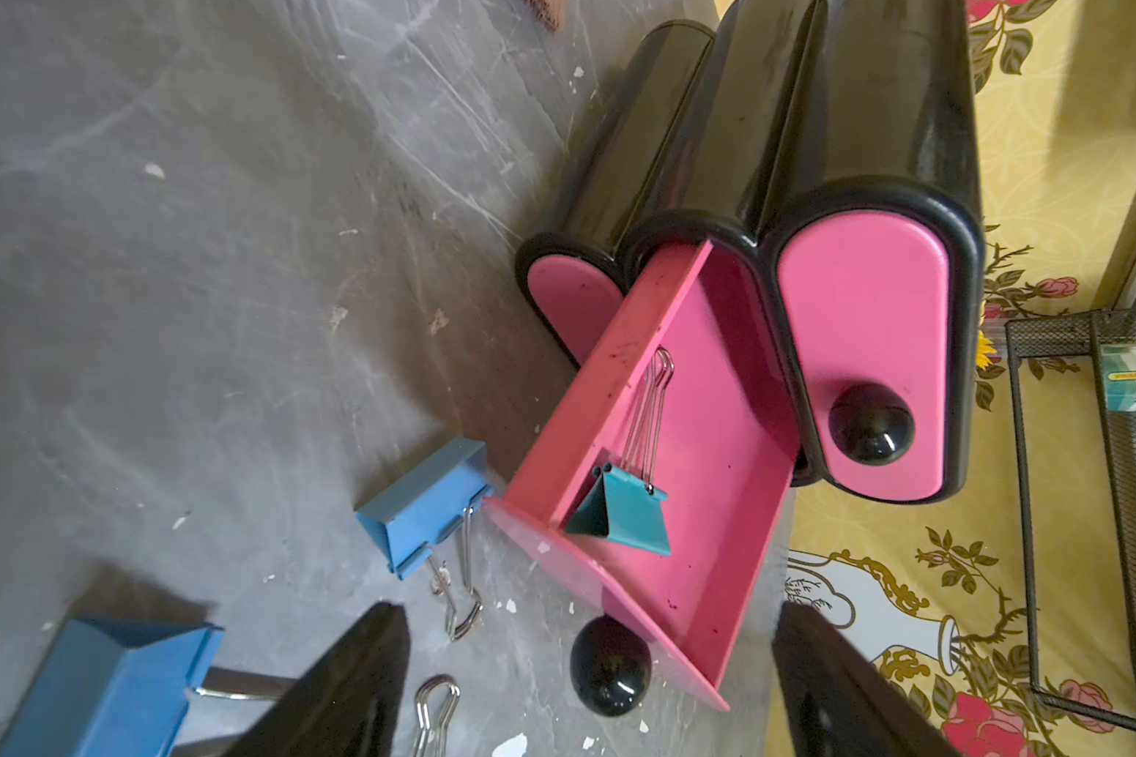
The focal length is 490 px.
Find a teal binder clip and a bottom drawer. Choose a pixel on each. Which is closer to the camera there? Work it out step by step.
Teal binder clip: pixel (617, 515), depth ≈ 18.3 cm
Bottom drawer: pixel (729, 441), depth ≈ 27.5 cm
Compare the depths: 18.3 < 27.5
Closer to the camera: teal binder clip
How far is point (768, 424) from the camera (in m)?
0.293
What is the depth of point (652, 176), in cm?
23.2
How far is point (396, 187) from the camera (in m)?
0.192
